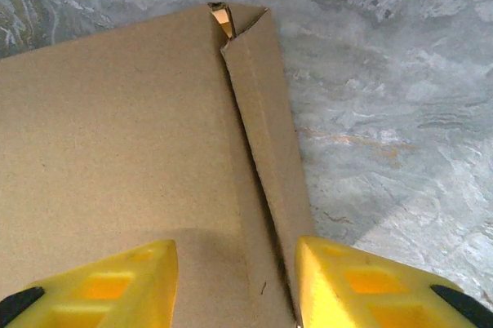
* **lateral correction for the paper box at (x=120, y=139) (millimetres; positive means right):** -42
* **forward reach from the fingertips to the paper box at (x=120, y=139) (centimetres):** 3.4
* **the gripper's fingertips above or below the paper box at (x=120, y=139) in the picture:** below
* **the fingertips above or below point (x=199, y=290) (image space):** above
